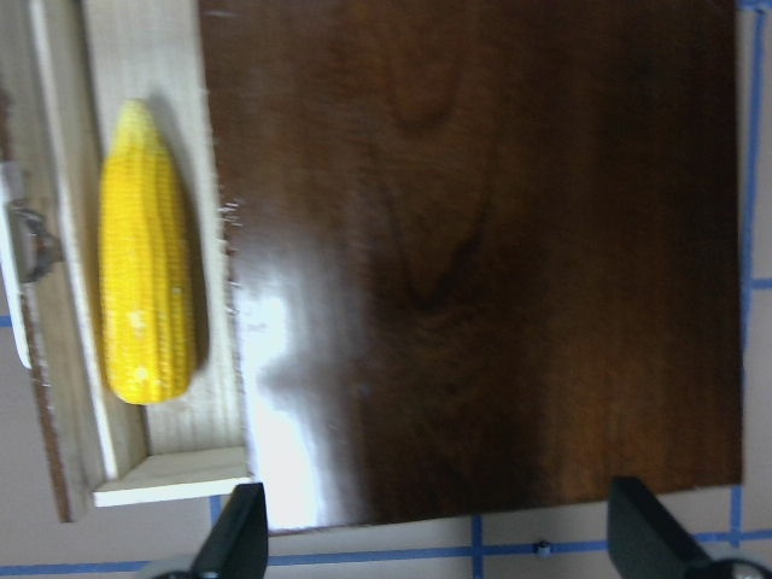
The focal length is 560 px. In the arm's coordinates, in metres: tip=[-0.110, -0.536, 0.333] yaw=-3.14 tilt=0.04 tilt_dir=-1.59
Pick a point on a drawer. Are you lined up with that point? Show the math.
Drawer: pixel (116, 452)
Spot straight below the gripper: (415, 387)
Error right in the image ≈ -0.209 m
Error up in the image ≈ -0.071 m
Image right, in the arm's axes = (cos(yaw), sin(yaw)) = (cos(-3.14), sin(-3.14)) = (-1.000, -0.002)
Image up, in the arm's axes = (-sin(yaw), cos(yaw)) = (0.002, -1.000)
Move = error right * image right + error up * image up = -0.209 * (-1.000, -0.002) + (-0.071) * (0.002, -1.000) = (0.209, 0.071) m
Goal = tip + move = (-0.110, -0.536) + (0.209, 0.071) = (0.099, -0.465) m
Distance to move = sqrt(0.209^2 + 0.071^2) = 0.221 m
Lined up (within 0.02 m)? 0.221 >= 0.02, so no
